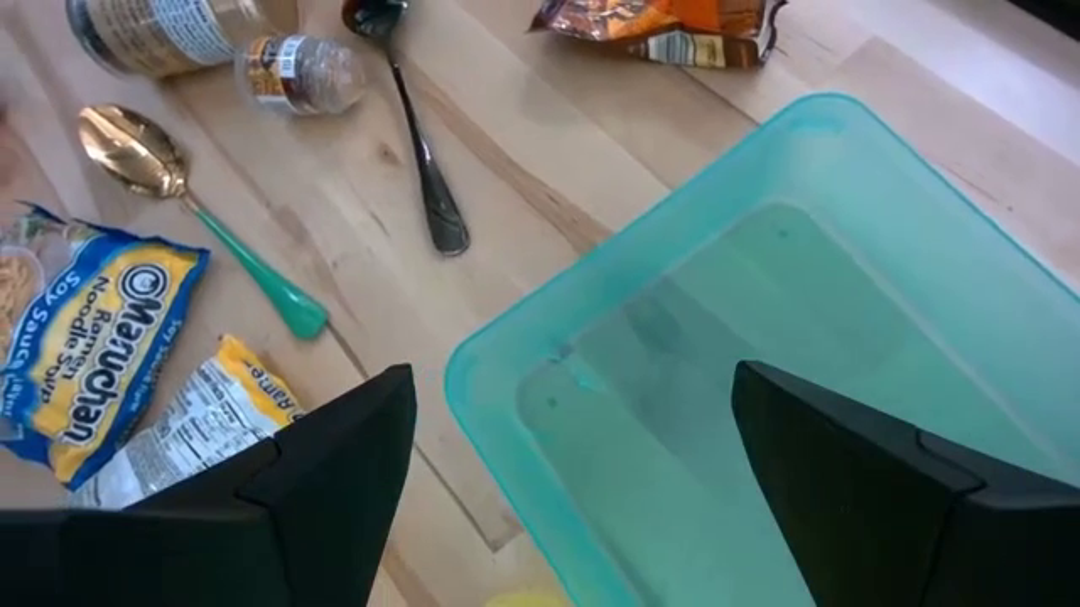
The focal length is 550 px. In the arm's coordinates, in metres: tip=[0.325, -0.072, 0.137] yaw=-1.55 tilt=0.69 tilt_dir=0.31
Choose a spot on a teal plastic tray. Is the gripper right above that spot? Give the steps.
Teal plastic tray: pixel (815, 263)
Where the gripper would land: (638, 435)
Offset right in the picture ≈ 0.084 m
Offset up in the picture ≈ 0.074 m
Picture right, in the arm's axes = (cos(yaw), sin(yaw)) = (cos(-1.55), sin(-1.55)) = (0.021, -1.000)
Picture up, in the arm's axes = (-sin(yaw), cos(yaw)) = (1.000, 0.021)
Move = offset right · picture right + offset up · picture up = 0.084 · (0.021, -1.000) + 0.074 · (1.000, 0.021) = (0.076, -0.082) m
New position = tip + move = (0.325, -0.072) + (0.076, -0.082) = (0.401, -0.154) m
Distance to move = √(0.076² + (-0.082)²) = 0.112 m
Lined up (within 0.02 m)? 0.112 ≥ 0.02, so no
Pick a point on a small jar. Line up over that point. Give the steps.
Small jar: pixel (297, 69)
Where the gripper would land: (638, 435)
Offset right in the picture ≈ -0.163 m
Offset up in the picture ≈ 0.185 m
Picture right, in the arm's axes = (cos(yaw), sin(yaw)) = (cos(-1.55), sin(-1.55)) = (0.021, -1.000)
Picture up, in the arm's axes = (-sin(yaw), cos(yaw)) = (1.000, 0.021)
Move = offset right · picture right + offset up · picture up = -0.163 · (0.021, -1.000) + 0.185 · (1.000, 0.021) = (0.182, 0.167) m
New position = tip + move = (0.325, -0.072) + (0.182, 0.167) = (0.507, 0.095) m
Distance to move = √(0.182² + 0.167²) = 0.247 m
Lined up to begin with (within 0.02 m)? 0.247 ≥ 0.02, so no
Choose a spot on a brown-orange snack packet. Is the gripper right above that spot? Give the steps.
Brown-orange snack packet: pixel (684, 32)
Where the gripper would land: (638, 435)
Offset right in the picture ≈ 0.034 m
Offset up in the picture ≈ 0.192 m
Picture right, in the arm's axes = (cos(yaw), sin(yaw)) = (cos(-1.55), sin(-1.55)) = (0.021, -1.000)
Picture up, in the arm's axes = (-sin(yaw), cos(yaw)) = (1.000, 0.021)
Move = offset right · picture right + offset up · picture up = 0.034 · (0.021, -1.000) + 0.192 · (1.000, 0.021) = (0.193, -0.030) m
New position = tip + move = (0.325, -0.072) + (0.193, -0.030) = (0.518, -0.102) m
Distance to move = √(0.193² + (-0.030)²) = 0.195 m
Lined up (within 0.02 m)? 0.195 ≥ 0.02, so no
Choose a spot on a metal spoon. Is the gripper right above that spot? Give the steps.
Metal spoon: pixel (129, 145)
Where the gripper would land: (638, 435)
Offset right in the picture ≈ -0.277 m
Offset up in the picture ≈ 0.162 m
Picture right, in the arm's axes = (cos(yaw), sin(yaw)) = (cos(-1.55), sin(-1.55)) = (0.021, -1.000)
Picture up, in the arm's axes = (-sin(yaw), cos(yaw)) = (1.000, 0.021)
Move = offset right · picture right + offset up · picture up = -0.277 · (0.021, -1.000) + 0.162 · (1.000, 0.021) = (0.156, 0.280) m
New position = tip + move = (0.325, -0.072) + (0.156, 0.280) = (0.481, 0.208) m
Distance to move = √(0.156² + 0.280²) = 0.321 m
Lined up (within 0.02 m)? 0.321 ≥ 0.02, so no
